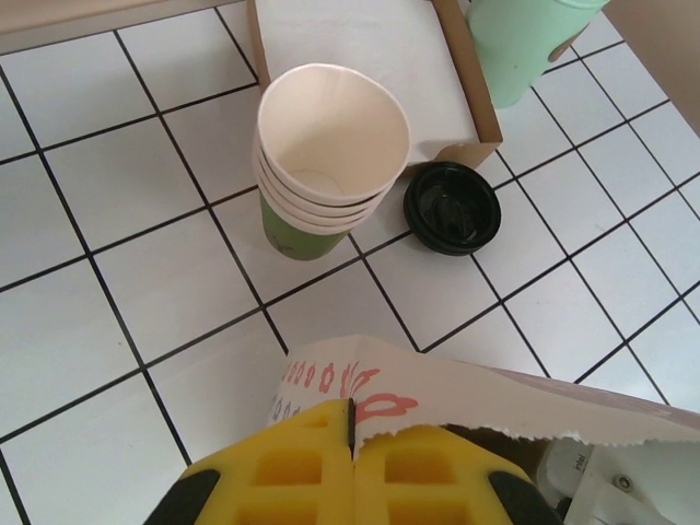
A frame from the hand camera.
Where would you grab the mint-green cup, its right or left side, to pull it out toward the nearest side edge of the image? Right.
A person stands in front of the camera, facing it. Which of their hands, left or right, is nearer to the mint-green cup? Left.
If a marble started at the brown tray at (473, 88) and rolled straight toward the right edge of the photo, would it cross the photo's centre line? No.
